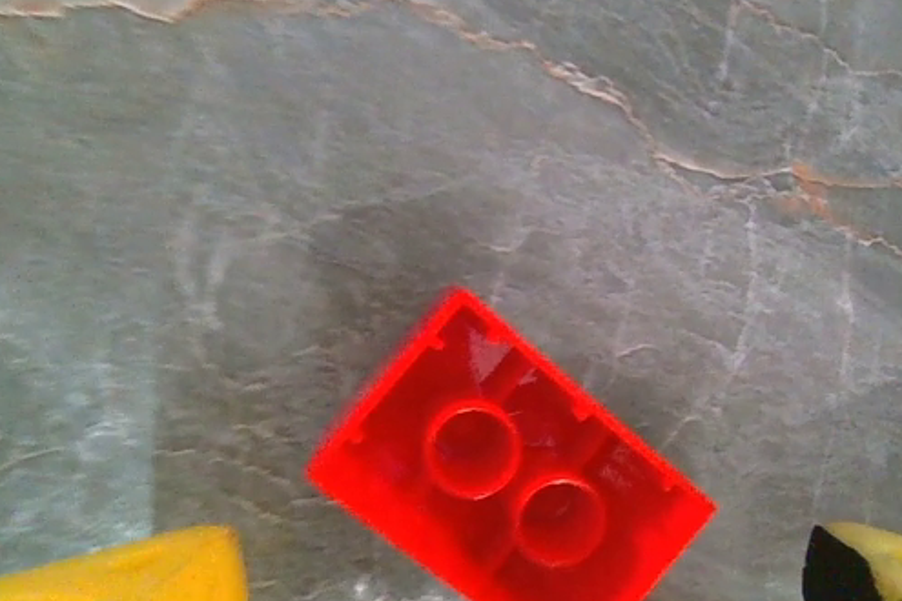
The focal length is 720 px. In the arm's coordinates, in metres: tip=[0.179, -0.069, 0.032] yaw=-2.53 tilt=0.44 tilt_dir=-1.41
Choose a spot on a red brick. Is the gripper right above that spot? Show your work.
Red brick: at (512, 479)
Spot straight below the gripper: (503, 536)
Error right in the image ≈ 0.001 m
Error up in the image ≈ 0.008 m
Image right, in the arm's axes = (cos(yaw), sin(yaw)) = (cos(-2.53), sin(-2.53)) = (-0.819, -0.574)
Image up, in the arm's axes = (-sin(yaw), cos(yaw)) = (0.574, -0.819)
Move = error right × image right + error up × image up = 0.001 × (-0.819, -0.574) + 0.008 × (0.574, -0.819) = (0.004, -0.007) m
Goal = tip + move = (0.179, -0.069) + (0.004, -0.007) = (0.183, -0.076) m
Length of the move = √(0.004² + (-0.007)²) = 0.008 m
Lined up (within 0.02 m)? 0.008 < 0.02, so yes
